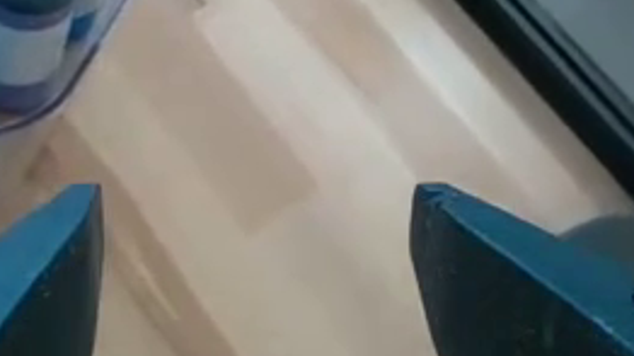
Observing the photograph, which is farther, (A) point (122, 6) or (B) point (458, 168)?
(B) point (458, 168)

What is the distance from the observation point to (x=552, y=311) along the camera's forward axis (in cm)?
7.8

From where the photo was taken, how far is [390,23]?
397 mm

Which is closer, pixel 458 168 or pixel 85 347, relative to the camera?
pixel 85 347

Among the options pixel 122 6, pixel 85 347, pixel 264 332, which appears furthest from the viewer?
pixel 122 6

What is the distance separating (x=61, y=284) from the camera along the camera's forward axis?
8.1 centimetres

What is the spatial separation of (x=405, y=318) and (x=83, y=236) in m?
0.26

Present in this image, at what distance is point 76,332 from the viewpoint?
8.9 cm

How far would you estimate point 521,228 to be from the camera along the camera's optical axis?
92 millimetres

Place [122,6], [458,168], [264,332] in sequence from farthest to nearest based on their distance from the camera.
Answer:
[458,168]
[122,6]
[264,332]

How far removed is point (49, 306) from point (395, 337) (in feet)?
0.86

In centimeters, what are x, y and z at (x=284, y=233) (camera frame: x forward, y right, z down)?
(32.6, -1.4, 2.2)

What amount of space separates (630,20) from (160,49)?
1840 millimetres

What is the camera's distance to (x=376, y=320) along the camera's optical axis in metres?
0.33

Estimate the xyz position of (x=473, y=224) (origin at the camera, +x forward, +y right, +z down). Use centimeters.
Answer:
(9.4, 1.7, 0.5)

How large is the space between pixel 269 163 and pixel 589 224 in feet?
0.46

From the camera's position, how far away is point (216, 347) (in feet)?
0.97

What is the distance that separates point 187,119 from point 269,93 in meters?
0.04

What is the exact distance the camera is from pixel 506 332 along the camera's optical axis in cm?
8.6

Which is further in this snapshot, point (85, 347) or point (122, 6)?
point (122, 6)

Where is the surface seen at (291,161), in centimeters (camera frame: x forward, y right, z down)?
(34.1, -1.2, -0.8)

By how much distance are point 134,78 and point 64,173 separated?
5.3 cm

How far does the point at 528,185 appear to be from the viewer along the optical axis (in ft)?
1.28
